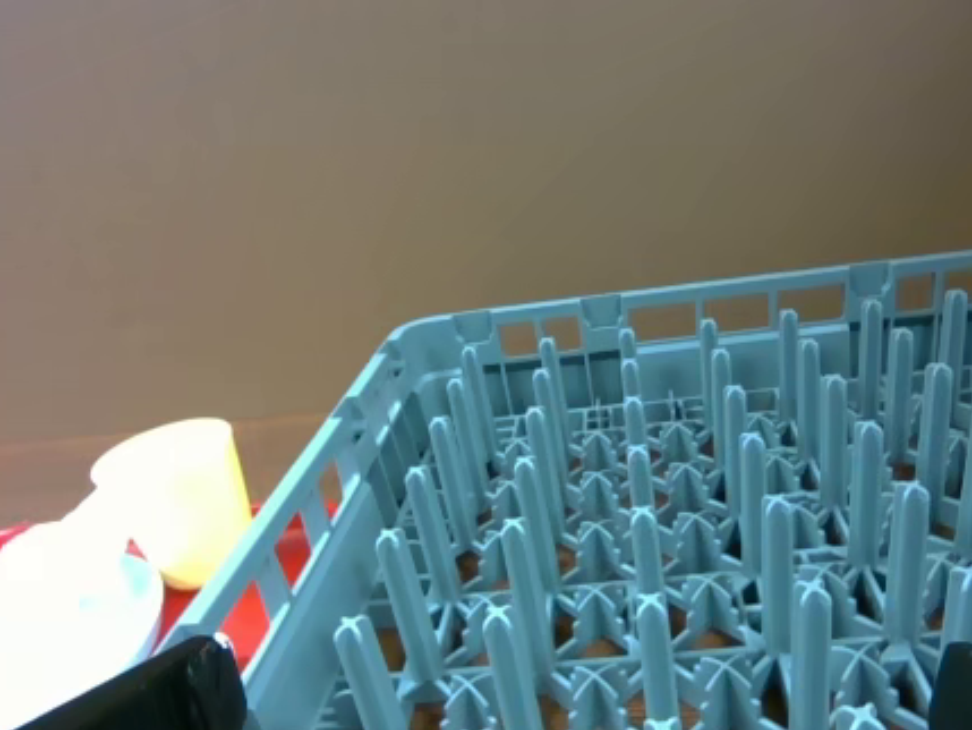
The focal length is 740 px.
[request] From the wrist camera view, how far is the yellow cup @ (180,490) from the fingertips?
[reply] 37.0 centimetres, roughly.
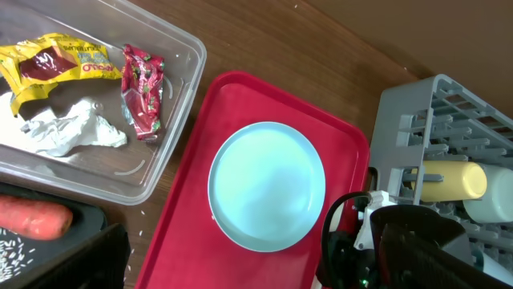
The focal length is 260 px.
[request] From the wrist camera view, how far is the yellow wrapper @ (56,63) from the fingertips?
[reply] 29.6 centimetres, roughly.
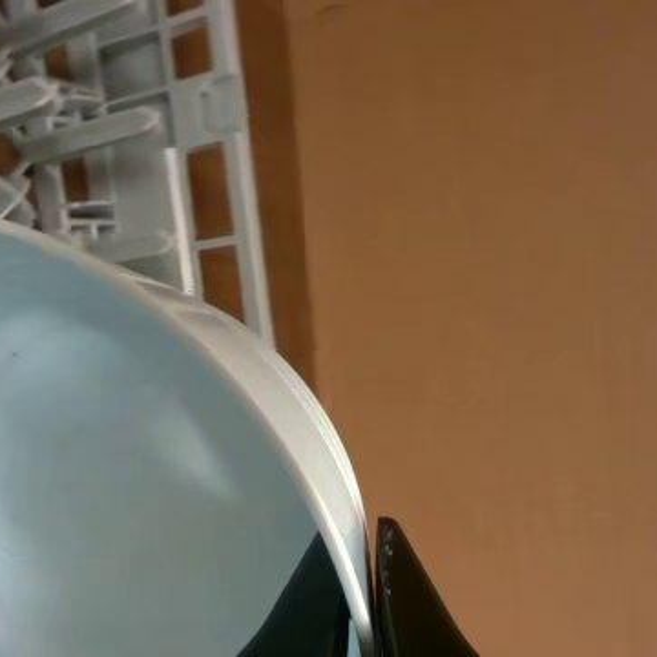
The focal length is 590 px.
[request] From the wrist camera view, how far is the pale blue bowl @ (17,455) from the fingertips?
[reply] 7.4 centimetres, roughly.
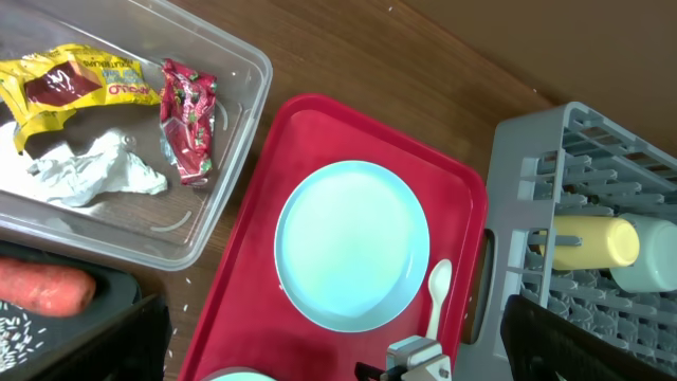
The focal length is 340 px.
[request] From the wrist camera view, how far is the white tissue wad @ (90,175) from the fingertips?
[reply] 29.7 centimetres, roughly.
